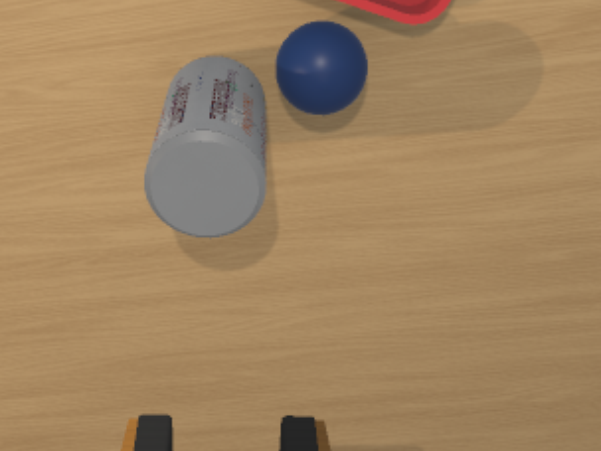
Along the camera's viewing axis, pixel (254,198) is 40 cm out.
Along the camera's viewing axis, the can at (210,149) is 39 cm out.
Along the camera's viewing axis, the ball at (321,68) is 44 cm out.
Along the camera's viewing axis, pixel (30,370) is 62 cm out.
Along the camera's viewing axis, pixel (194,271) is 57 cm out.
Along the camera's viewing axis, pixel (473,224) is 56 cm out.
